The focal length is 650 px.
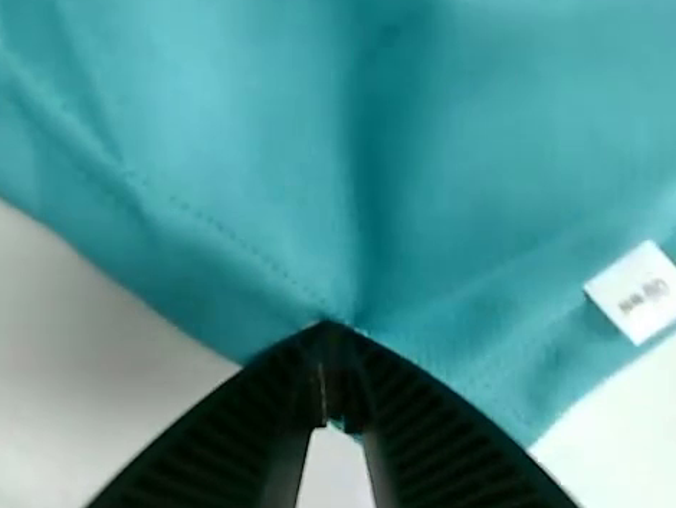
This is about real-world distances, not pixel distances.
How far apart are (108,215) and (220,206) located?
1.9 centimetres

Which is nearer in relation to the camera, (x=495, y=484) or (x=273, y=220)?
(x=495, y=484)

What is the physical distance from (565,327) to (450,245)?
0.094 feet

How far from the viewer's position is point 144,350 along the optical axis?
0.396ft

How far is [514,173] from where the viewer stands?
4.53 inches

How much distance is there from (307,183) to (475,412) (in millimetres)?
49

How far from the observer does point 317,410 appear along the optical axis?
0.382 feet

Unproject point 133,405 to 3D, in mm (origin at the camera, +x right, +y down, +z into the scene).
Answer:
(-39, 29, 127)

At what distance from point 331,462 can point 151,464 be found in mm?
53

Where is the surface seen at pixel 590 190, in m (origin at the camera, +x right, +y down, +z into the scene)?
(0.046, -0.012, 0.116)

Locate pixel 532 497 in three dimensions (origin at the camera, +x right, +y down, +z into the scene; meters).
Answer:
(0.026, 0.032, 0.085)

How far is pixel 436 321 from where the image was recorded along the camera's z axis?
12.5cm

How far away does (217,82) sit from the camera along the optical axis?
0.109 meters

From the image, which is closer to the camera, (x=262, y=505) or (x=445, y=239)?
(x=262, y=505)

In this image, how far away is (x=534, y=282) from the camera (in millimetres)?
122

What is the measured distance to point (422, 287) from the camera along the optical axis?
4.84 inches

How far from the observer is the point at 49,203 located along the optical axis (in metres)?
0.112

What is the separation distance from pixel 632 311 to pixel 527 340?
0.067 ft

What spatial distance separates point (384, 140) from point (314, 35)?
0.021m

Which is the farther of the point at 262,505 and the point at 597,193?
the point at 597,193

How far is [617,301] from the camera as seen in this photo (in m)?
0.121
